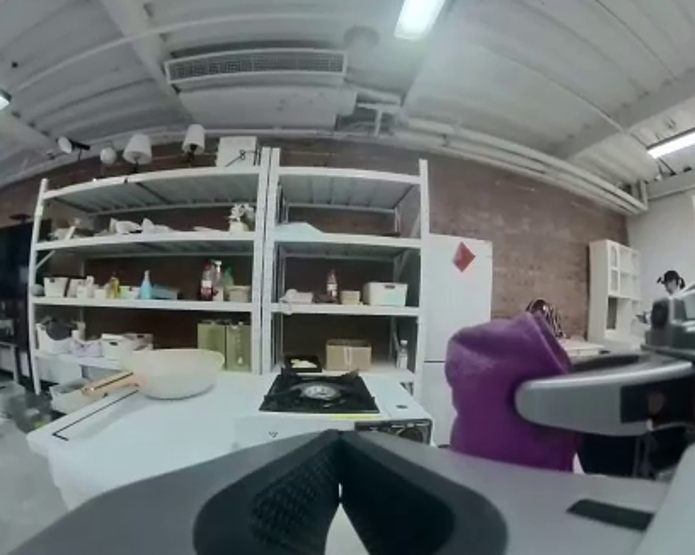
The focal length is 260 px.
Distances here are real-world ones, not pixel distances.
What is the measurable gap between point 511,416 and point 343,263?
206.3 centimetres

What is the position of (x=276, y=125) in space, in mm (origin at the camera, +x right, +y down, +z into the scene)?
(-598, -1353, 2083)

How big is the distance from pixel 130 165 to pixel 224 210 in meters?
1.184

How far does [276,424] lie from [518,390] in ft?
1.205

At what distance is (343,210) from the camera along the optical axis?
7.291 feet

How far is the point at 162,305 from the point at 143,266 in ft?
3.131

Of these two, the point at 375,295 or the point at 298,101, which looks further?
the point at 298,101

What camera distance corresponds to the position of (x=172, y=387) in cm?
51.9

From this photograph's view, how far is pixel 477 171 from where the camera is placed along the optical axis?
251.5 cm

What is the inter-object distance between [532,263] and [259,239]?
107.52 inches

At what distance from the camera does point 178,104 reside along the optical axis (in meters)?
1.773

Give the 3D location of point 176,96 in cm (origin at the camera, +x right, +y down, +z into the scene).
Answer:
(-133.1, -150.5, 163.3)

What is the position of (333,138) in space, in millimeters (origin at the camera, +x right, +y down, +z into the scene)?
(-116, -1236, 2179)

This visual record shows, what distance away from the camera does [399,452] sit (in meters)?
0.083

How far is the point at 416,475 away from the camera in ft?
0.222

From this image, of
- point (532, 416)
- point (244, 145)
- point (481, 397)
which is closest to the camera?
point (532, 416)

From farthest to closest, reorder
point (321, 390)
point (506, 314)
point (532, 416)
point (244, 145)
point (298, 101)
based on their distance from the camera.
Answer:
point (506, 314), point (298, 101), point (244, 145), point (321, 390), point (532, 416)

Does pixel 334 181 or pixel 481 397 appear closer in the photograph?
pixel 481 397

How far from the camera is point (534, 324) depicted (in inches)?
5.64

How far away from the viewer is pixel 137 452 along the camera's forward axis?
0.307 metres

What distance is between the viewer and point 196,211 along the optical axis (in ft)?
6.681

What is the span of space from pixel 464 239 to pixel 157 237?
2.000m

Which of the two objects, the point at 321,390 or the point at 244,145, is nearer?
the point at 321,390
